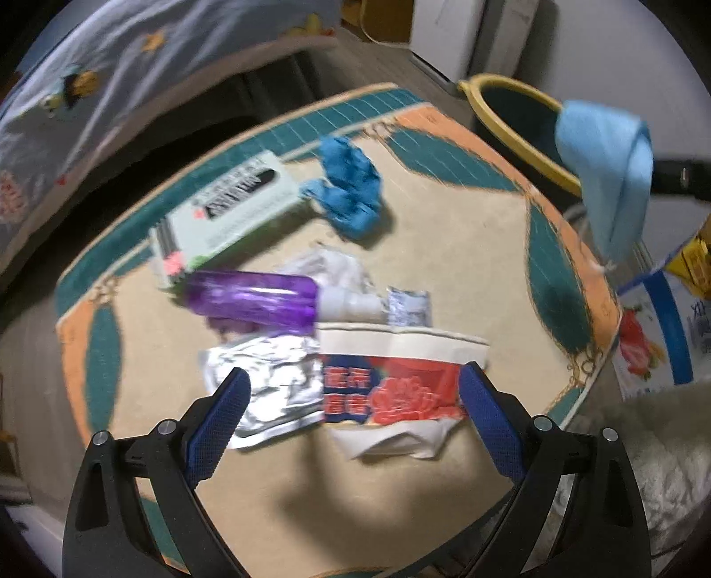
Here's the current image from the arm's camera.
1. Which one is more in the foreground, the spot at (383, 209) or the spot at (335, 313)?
The spot at (335, 313).
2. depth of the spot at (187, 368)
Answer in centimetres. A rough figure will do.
Approx. 16 centimeters.
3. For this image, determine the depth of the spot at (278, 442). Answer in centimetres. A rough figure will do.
Approx. 15 centimeters.
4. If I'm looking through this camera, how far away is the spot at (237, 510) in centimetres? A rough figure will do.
Approx. 13 centimeters.
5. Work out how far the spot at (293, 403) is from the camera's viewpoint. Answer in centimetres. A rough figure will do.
Approx. 15 centimeters.
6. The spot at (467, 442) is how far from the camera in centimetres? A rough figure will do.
Approx. 15 centimeters.
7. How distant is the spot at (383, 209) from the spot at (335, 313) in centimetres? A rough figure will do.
Approx. 10 centimeters.
